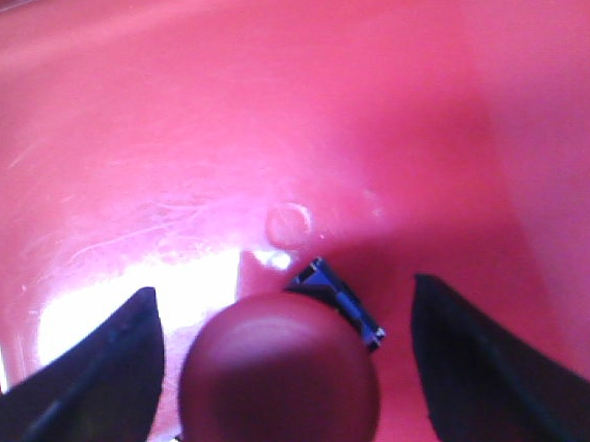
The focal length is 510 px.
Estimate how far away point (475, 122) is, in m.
0.17
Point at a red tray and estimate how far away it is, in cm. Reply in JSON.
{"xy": [265, 100], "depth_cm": 17.8}
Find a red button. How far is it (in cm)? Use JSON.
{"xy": [280, 364], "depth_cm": 9.2}
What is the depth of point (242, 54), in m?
0.18
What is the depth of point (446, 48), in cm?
17.3
